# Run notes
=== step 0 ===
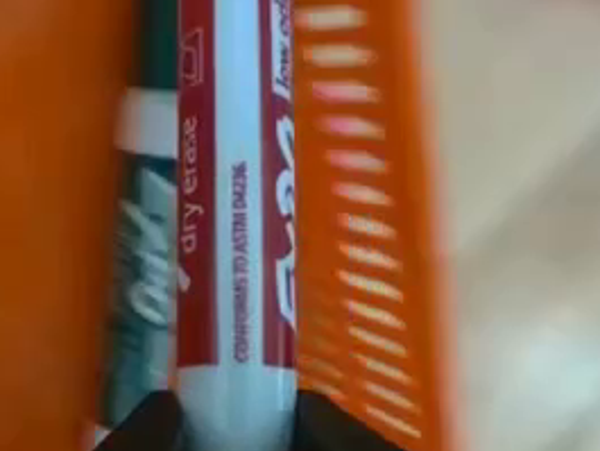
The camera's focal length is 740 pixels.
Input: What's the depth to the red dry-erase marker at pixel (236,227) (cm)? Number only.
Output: 9.3
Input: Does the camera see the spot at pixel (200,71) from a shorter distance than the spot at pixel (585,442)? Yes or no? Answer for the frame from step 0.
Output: yes
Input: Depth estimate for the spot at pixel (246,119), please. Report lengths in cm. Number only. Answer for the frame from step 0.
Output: 9.7
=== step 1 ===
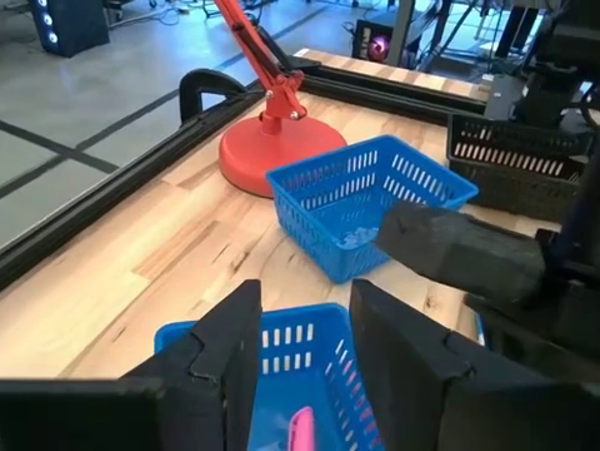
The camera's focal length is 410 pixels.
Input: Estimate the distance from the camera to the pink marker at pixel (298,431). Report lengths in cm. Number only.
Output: 23.2
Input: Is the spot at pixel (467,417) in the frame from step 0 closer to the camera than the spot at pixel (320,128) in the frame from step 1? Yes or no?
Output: yes
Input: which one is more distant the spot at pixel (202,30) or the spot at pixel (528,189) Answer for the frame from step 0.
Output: spot at pixel (528,189)
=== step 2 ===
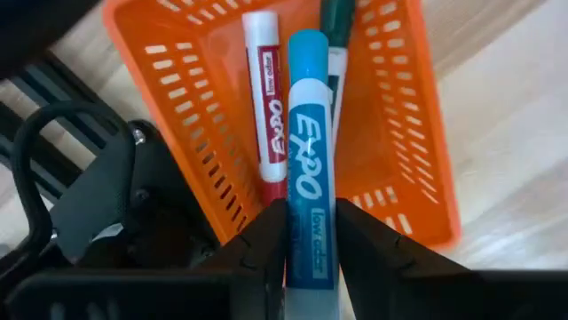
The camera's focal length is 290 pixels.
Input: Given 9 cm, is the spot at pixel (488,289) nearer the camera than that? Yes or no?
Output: yes
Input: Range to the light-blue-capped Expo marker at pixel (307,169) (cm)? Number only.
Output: 9.4
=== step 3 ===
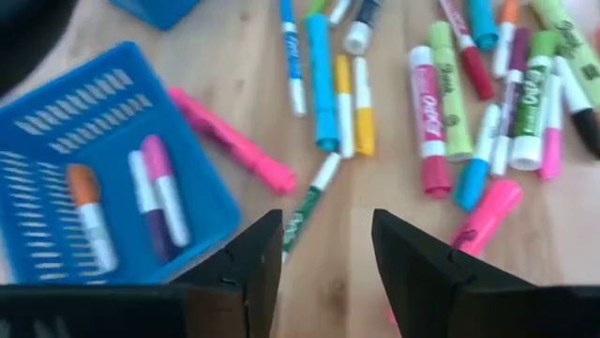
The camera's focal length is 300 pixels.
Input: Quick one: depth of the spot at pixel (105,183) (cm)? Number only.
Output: 22.7
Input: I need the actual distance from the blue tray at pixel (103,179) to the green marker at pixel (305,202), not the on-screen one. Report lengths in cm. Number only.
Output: 15.5
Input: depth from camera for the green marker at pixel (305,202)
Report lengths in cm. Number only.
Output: 20.8
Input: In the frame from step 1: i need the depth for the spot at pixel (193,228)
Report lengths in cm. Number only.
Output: 37.1
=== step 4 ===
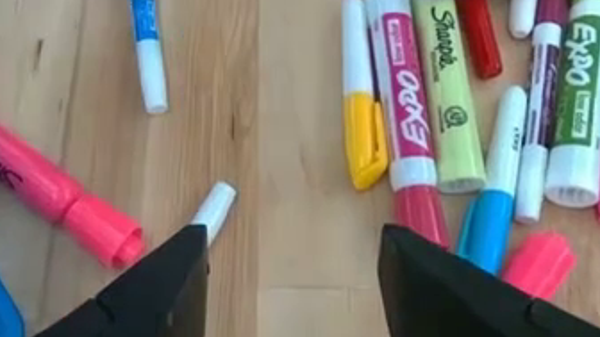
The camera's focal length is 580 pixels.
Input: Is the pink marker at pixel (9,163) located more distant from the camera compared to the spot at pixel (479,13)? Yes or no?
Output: no
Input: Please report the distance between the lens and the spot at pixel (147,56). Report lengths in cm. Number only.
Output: 22.9
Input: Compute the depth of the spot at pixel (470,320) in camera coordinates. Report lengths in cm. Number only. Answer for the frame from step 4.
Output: 7.5
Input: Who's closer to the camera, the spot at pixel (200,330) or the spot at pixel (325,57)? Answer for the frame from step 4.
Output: spot at pixel (200,330)
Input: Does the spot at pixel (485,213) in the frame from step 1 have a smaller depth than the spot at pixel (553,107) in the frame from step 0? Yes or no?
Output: no
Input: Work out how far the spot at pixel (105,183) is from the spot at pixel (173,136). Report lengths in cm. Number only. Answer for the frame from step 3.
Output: 6.1
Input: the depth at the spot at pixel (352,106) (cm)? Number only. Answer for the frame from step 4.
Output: 22.9
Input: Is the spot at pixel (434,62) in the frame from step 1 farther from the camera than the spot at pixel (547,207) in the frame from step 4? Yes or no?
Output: yes
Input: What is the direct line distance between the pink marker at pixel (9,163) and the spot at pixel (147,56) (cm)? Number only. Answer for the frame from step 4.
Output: 6.8
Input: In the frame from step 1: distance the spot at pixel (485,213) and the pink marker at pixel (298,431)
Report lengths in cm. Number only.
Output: 30.2
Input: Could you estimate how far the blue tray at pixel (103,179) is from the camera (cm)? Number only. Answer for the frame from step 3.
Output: 22.8
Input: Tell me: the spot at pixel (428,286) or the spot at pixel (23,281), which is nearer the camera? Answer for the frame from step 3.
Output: spot at pixel (428,286)
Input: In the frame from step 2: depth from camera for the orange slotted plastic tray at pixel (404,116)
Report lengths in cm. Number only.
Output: 14.3
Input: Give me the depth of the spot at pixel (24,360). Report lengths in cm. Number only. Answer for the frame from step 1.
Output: 25.8
